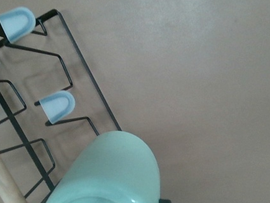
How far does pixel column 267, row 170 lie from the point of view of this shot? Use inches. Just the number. 13.2
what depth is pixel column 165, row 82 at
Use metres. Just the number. 0.328
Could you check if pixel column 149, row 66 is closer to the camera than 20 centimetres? no
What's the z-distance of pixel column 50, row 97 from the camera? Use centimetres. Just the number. 18.5
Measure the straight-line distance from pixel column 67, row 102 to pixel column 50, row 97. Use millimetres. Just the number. 13
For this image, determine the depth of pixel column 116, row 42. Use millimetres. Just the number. 326
